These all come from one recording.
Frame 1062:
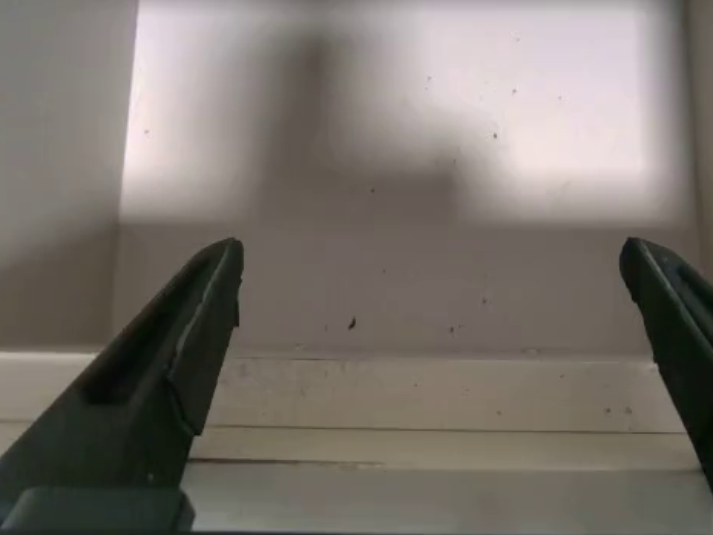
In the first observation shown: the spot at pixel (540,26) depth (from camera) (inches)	11.1
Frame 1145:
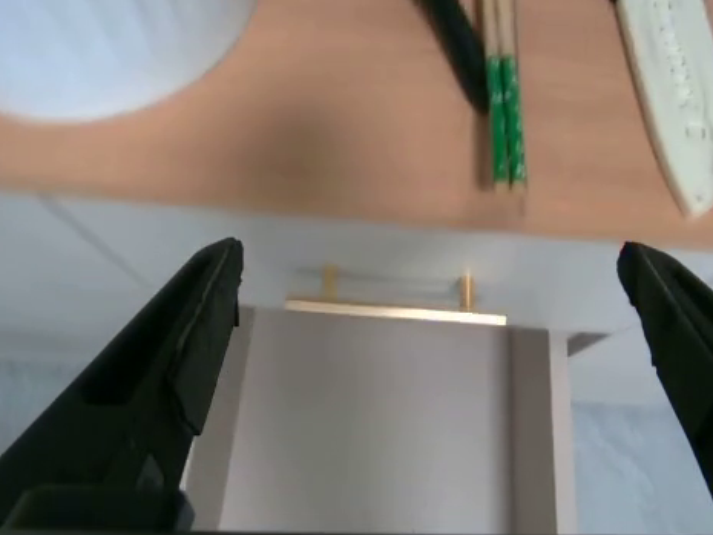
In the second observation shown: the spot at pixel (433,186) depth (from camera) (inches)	9.9
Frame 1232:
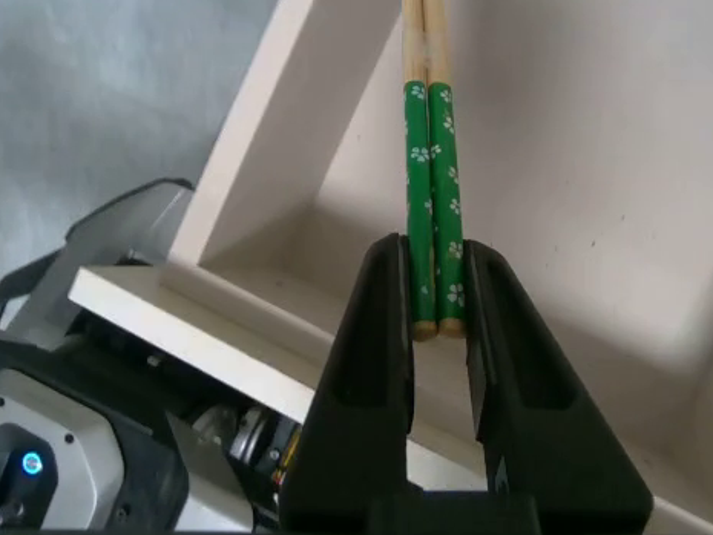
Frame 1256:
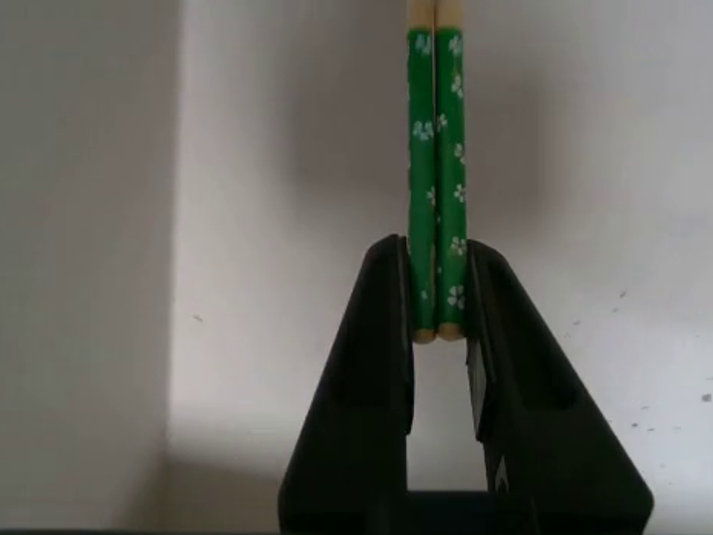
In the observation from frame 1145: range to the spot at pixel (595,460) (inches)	35.2
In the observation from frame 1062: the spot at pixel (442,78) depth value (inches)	11.0
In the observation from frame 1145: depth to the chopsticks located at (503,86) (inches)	10.3
